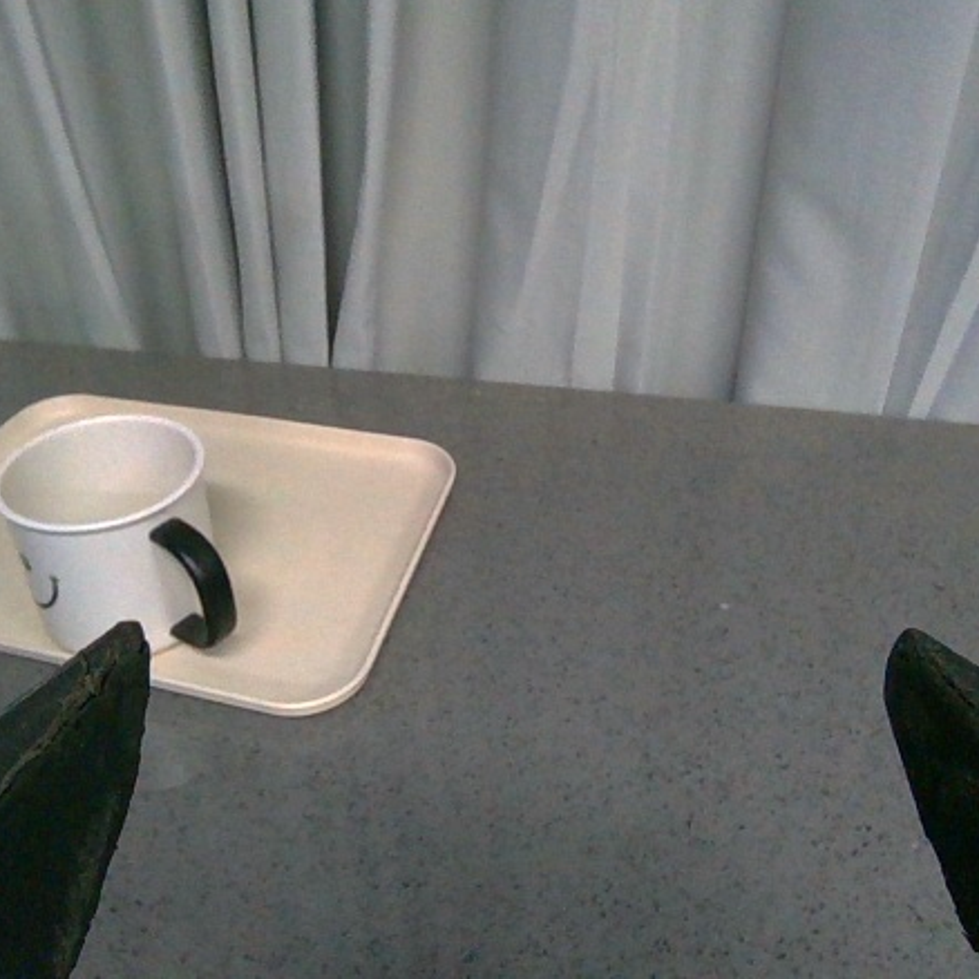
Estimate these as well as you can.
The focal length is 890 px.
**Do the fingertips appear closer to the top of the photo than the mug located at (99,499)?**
No.

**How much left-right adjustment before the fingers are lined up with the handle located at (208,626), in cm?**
11.6 centimeters left.

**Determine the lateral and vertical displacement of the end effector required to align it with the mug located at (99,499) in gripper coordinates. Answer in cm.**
18.8 centimeters left, then 18.1 centimeters down.

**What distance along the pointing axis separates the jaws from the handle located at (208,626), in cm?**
About 23.2 centimeters.

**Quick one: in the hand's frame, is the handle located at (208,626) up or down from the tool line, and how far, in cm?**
20.0 centimeters down.

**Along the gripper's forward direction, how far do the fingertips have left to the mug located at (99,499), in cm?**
About 31.0 centimeters.

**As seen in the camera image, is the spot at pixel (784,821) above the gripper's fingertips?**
No.

